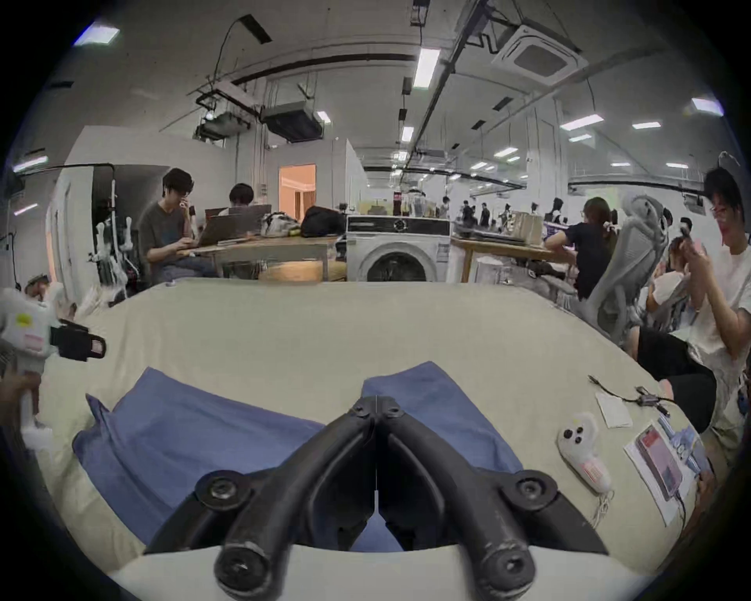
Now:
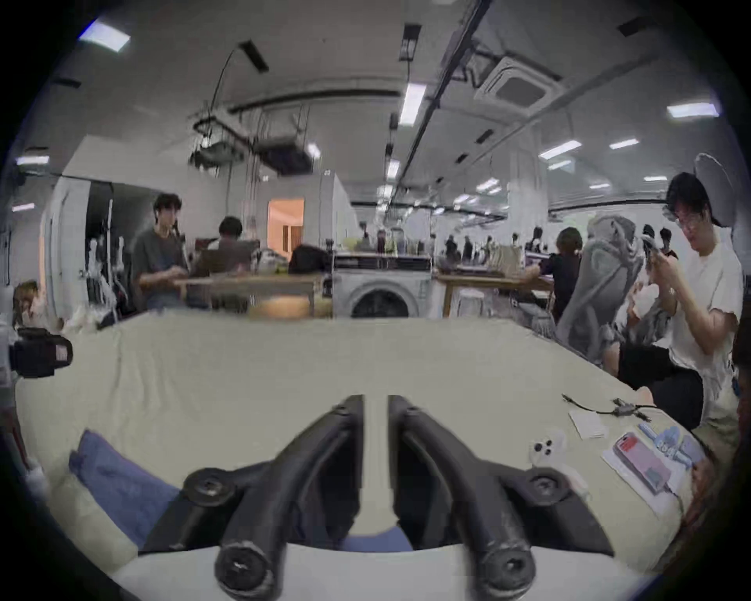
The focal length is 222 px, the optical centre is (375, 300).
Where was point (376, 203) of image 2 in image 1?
[390, 168]
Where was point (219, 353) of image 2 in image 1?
[227, 324]
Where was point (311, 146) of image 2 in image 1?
[321, 112]
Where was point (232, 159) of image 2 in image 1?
[239, 130]
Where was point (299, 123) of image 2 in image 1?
[307, 90]
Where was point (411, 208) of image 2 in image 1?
[426, 173]
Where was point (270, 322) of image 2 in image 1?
[283, 290]
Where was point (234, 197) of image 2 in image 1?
[243, 166]
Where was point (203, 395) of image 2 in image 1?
[208, 371]
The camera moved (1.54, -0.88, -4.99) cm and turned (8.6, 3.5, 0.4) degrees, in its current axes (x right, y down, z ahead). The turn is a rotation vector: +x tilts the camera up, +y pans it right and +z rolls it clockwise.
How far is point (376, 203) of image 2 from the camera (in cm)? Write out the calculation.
Match in image 1: (390, 168)
Lens distortion: too large to triangulate
Depth by eye ≈ 756.0 cm
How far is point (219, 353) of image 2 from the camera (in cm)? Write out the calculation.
Match in image 1: (227, 324)
Lens distortion: too large to triangulate
Depth by eye ≈ 54.7 cm
